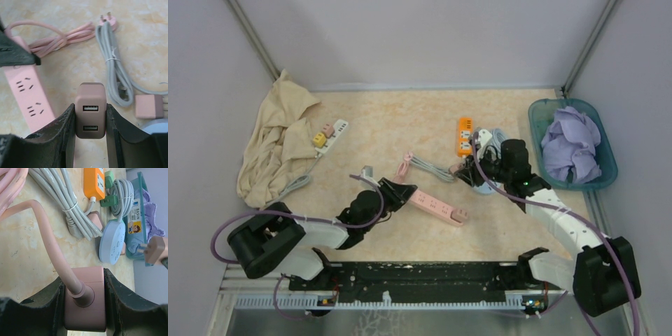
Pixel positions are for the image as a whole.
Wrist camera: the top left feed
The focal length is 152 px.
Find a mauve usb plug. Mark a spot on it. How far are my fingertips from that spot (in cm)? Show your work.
Where the fingertips would meet: pixel (92, 106), depth ≈ 14.9 cm
Mauve usb plug: pixel (90, 111), depth ≈ 12.4 cm
Forward = object depth − fingertip depth = 12.4 − 14.9 = -2.5 cm
Right of the fingertips ≈ -0.1 cm
Down from the fingertips ≈ 0.1 cm
Straight-line distance = √(forward² + right² + down²) = √((-2.5)² + (-0.1)² + 0.1²) = 2.5 cm
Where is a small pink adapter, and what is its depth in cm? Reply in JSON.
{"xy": [149, 106], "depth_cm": 25.4}
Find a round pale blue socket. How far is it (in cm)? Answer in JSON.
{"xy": [165, 126], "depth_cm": 21.5}
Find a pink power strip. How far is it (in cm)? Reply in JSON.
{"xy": [32, 101], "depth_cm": 23.3}
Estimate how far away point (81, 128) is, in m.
0.127
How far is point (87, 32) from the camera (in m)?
0.341
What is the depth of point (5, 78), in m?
0.351
